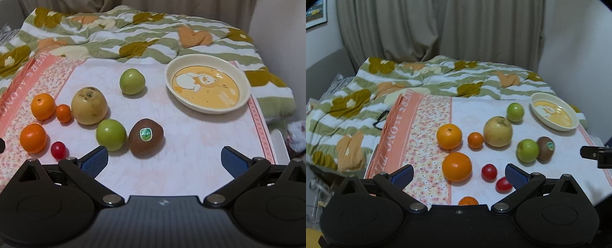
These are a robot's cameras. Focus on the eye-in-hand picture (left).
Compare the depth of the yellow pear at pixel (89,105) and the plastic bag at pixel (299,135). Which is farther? The plastic bag.
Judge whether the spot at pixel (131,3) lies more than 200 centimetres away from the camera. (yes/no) No.
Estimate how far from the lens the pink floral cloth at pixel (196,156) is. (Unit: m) 0.296 metres.
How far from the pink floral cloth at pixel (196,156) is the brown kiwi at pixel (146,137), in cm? 9.4 centimetres.
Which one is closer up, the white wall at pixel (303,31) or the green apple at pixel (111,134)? The green apple.
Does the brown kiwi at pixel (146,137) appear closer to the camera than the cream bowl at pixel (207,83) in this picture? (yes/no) Yes.
